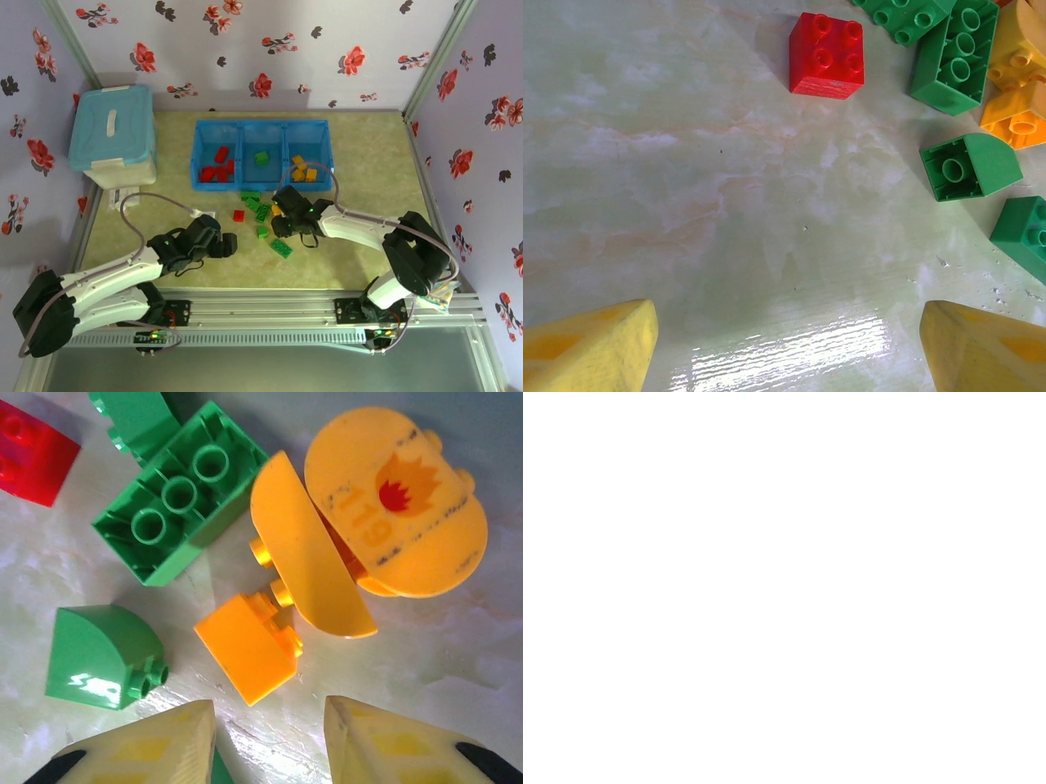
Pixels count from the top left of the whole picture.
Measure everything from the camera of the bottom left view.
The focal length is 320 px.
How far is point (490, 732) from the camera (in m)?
0.12
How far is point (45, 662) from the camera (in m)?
0.14
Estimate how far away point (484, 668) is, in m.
0.12
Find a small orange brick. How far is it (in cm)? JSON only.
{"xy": [250, 647], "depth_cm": 11.0}
